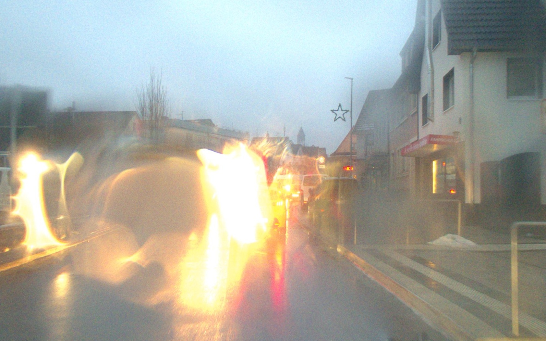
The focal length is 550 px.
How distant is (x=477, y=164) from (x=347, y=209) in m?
4.58

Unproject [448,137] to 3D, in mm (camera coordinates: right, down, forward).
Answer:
(6084, -1076, 19098)

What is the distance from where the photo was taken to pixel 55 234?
14.4m

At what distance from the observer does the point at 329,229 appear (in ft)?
63.9

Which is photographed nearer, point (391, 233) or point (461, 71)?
point (391, 233)

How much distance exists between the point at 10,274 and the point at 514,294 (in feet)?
27.0

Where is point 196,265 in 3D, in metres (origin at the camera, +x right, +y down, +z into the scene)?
(-1.38, 1.65, 10.03)

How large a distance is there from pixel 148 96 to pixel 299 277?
26.8 m

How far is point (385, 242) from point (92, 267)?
24.5 ft

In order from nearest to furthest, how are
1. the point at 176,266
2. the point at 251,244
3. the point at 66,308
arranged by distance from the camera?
1. the point at 66,308
2. the point at 176,266
3. the point at 251,244

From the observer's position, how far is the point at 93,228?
1870 centimetres

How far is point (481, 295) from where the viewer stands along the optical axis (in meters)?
6.82

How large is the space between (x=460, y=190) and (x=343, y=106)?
20.5 m

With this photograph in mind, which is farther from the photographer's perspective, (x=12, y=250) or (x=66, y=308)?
(x=12, y=250)

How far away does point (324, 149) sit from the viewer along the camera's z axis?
4785cm

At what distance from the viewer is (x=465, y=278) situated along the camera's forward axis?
8043mm

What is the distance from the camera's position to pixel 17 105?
17.0 metres

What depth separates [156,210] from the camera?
105 ft

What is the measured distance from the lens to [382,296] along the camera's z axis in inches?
309

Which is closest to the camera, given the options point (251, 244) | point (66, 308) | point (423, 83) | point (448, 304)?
point (448, 304)

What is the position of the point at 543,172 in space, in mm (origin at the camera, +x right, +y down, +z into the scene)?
(8790, 72, 17852)

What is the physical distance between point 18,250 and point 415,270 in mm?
8349

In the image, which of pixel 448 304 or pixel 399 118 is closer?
pixel 448 304
